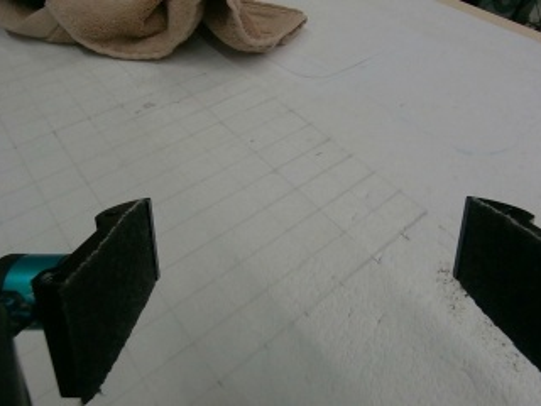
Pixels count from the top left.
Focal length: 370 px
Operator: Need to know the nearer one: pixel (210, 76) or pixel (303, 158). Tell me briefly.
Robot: Pixel (303, 158), I think.
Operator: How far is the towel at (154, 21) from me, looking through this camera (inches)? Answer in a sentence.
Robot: That's 11.9 inches.
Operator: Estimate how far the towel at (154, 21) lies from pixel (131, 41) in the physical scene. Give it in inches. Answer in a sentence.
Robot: It comes to 1.0 inches.
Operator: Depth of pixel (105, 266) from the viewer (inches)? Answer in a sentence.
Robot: It's about 2.9 inches away.
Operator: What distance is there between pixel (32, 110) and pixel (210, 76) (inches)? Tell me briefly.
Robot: Somewhere around 5.0 inches.
